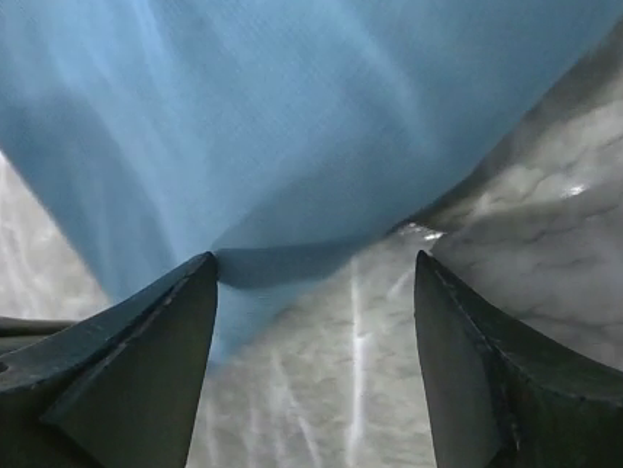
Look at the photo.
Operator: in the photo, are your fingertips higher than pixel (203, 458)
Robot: Yes.
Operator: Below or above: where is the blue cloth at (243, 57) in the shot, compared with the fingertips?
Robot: Above.
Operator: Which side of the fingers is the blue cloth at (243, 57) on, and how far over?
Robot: 1.7 cm left.
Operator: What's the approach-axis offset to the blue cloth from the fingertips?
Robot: 3.6 cm.
